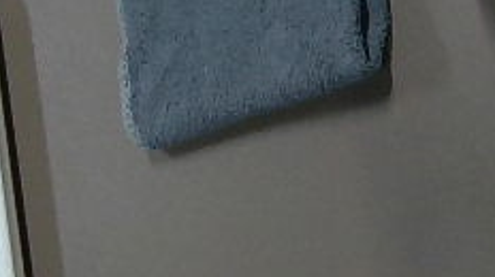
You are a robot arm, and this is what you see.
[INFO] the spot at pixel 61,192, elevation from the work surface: 0.00m
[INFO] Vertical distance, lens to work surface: 0.31m
